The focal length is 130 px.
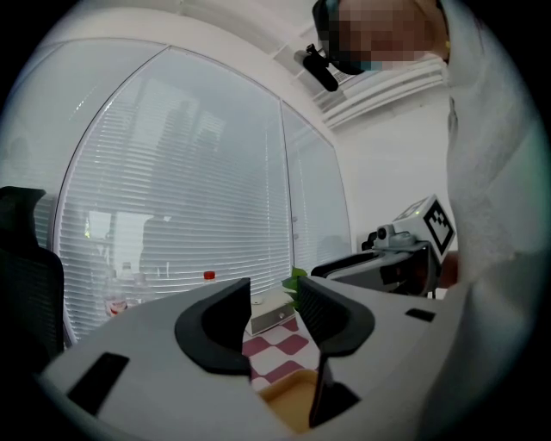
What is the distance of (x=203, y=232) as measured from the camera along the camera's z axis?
1.523ft

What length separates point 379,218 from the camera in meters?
1.324

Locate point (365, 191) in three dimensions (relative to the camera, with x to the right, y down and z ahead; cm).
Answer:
(117.6, -35.4, 145.4)

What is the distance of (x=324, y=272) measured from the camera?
0.182m

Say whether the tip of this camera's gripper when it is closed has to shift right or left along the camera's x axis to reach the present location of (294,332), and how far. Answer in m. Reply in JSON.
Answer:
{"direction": "right", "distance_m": 0.059}

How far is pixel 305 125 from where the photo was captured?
3.860 feet

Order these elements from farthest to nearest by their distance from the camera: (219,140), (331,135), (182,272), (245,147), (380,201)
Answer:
(331,135)
(380,201)
(245,147)
(219,140)
(182,272)

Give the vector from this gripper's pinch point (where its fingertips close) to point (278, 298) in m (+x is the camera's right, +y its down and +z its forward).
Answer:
(0.009, 0.258, 0.351)

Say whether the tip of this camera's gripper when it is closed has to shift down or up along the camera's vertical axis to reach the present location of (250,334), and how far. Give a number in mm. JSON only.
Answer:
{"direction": "down", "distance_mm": 316}

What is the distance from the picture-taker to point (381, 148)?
4.260 ft

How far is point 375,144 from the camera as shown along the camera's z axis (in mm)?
1354

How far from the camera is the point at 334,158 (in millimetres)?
1506

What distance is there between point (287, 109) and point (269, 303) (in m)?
1.473

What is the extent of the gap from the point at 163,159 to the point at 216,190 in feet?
0.824

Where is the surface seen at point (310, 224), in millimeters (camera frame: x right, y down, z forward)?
(260, 38, 909)

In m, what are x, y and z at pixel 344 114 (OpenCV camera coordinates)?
(0.966, -1.437, 1.357)

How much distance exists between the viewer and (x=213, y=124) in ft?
1.761

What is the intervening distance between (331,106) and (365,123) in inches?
22.93

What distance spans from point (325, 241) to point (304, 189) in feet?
1.494

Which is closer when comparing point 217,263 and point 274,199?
point 217,263

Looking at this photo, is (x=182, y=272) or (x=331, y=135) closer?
(x=182, y=272)

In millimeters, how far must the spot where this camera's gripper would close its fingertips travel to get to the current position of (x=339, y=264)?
120

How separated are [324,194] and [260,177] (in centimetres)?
68.0

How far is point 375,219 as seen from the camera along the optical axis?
1.352 m

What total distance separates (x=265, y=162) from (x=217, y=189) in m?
0.351

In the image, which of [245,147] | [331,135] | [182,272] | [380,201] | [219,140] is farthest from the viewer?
[331,135]
